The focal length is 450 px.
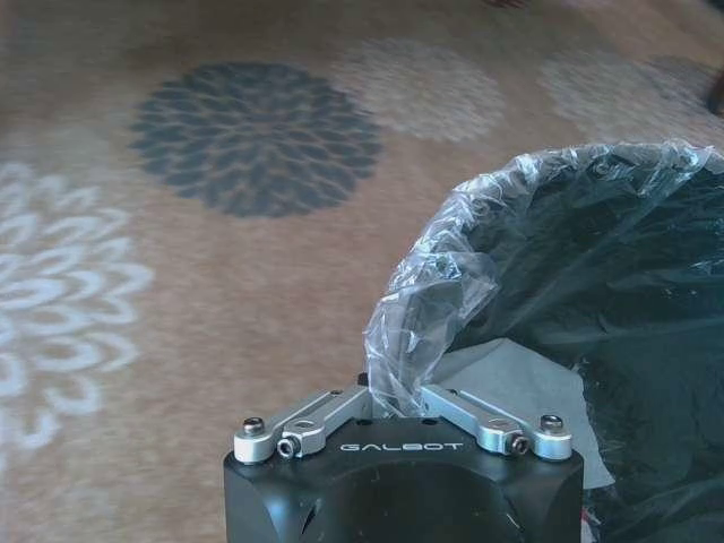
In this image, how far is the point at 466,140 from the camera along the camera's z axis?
77.2 centimetres

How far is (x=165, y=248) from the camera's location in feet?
1.766

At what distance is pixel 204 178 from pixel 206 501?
1.346 ft

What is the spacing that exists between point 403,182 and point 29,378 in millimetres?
520

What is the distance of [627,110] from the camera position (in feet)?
3.089

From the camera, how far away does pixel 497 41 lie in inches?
39.93

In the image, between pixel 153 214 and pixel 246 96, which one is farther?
pixel 246 96

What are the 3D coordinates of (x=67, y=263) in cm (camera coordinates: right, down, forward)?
(-33.7, -1.7, 50.3)

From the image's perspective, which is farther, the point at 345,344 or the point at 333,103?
the point at 333,103

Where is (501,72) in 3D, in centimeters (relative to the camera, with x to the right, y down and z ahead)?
(29.0, -43.1, 93.2)

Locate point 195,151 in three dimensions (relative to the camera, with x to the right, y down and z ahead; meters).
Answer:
(-0.244, -0.183, 0.641)

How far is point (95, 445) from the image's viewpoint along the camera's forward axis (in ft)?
1.325

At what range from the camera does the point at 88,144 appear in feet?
2.001

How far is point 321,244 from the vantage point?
1.922 ft

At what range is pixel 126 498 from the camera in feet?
1.263

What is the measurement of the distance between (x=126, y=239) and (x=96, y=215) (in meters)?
0.054

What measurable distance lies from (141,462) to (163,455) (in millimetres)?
18

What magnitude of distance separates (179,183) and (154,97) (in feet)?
0.634

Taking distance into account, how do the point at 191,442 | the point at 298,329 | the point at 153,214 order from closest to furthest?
the point at 191,442 → the point at 298,329 → the point at 153,214

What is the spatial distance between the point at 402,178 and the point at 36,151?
0.504m

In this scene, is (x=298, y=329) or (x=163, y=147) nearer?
(x=298, y=329)

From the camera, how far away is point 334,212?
623mm

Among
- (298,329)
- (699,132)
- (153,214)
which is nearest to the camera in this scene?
(298,329)
